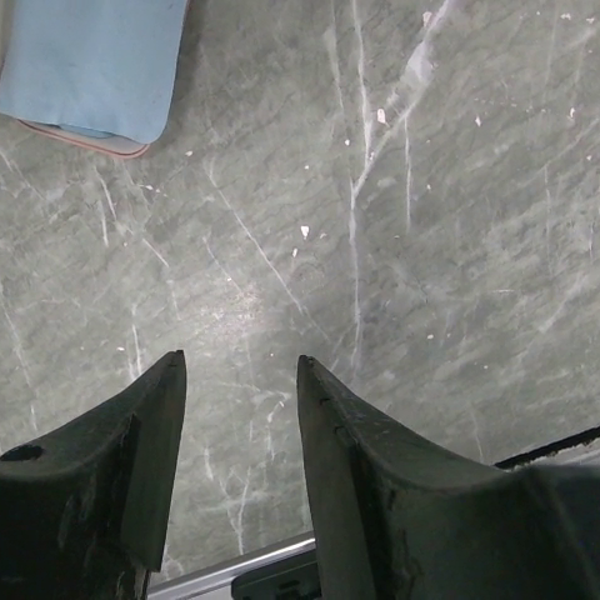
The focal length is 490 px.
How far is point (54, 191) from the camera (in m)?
0.249
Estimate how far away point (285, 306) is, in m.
0.281
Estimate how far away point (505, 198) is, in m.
0.258
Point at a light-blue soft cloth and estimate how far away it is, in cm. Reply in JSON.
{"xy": [89, 63], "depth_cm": 22.3}
